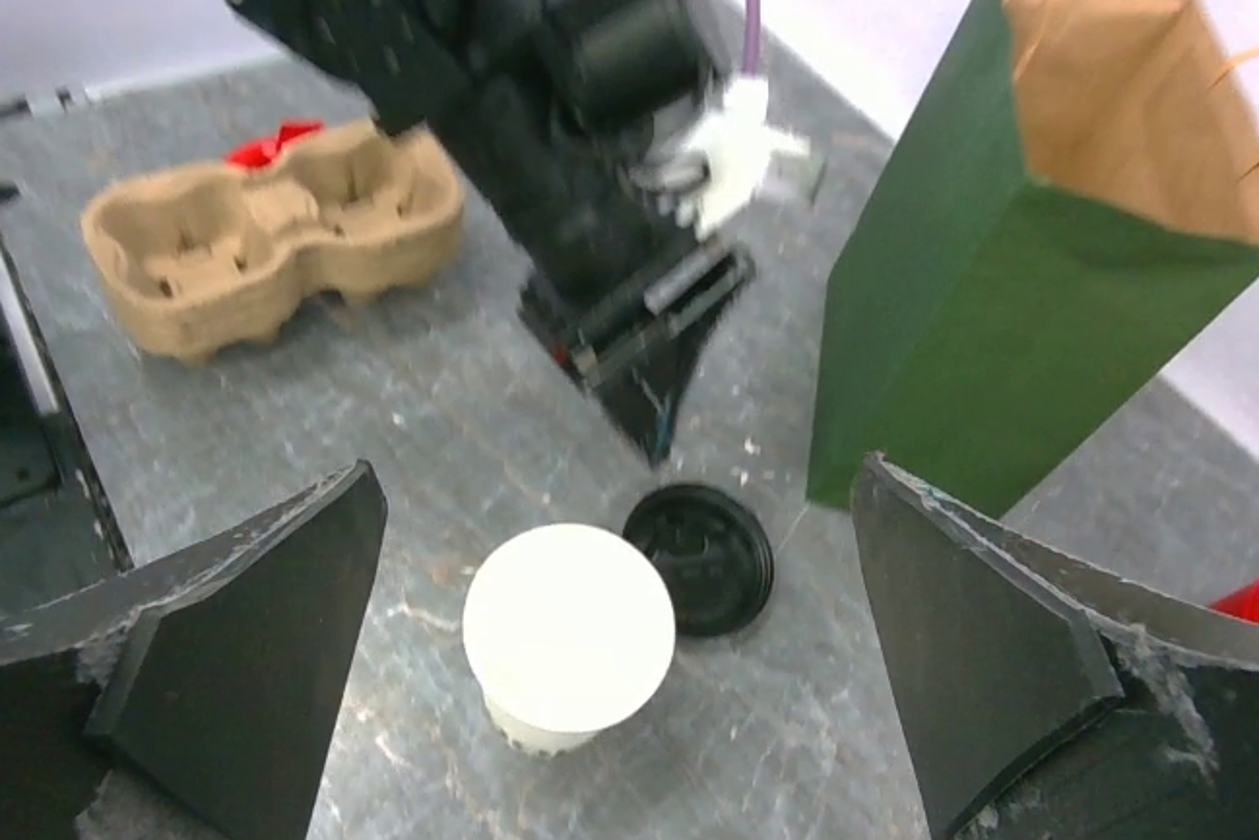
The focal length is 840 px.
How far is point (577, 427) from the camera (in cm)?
54.1
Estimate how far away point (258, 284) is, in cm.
46.6
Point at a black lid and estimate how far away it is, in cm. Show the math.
Pixel: (693, 530)
Edges: (667, 487), (746, 623)
Apparent size = √((746 - 667)² + (623 - 487)²) = 157 px
Physical size ≈ 9.2 cm
Depth = focal length × physical size / apparent size = 840 × 9.2 / 157 = 49.2 cm
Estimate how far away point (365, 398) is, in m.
0.526
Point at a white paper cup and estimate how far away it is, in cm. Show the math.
Pixel: (569, 608)
Edges: (529, 532), (609, 726)
Apparent size = √((609 - 529)² + (726 - 532)²) = 210 px
Physical size ≈ 8.8 cm
Depth = focal length × physical size / apparent size = 840 × 8.8 / 210 = 35.2 cm
